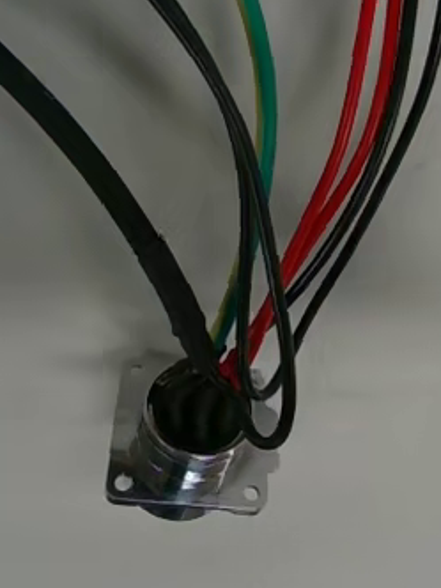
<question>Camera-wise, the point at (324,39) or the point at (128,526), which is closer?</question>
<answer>the point at (324,39)</answer>
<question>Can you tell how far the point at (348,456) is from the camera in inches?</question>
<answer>around 6.0 inches</answer>
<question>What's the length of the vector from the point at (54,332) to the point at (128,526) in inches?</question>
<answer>around 2.3 inches</answer>
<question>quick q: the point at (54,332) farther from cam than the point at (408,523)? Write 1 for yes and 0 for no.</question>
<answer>0</answer>
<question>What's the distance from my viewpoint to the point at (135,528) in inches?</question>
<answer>around 6.6 inches</answer>
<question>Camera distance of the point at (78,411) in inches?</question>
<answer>around 5.9 inches</answer>
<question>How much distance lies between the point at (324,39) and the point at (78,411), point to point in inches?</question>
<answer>around 3.5 inches</answer>
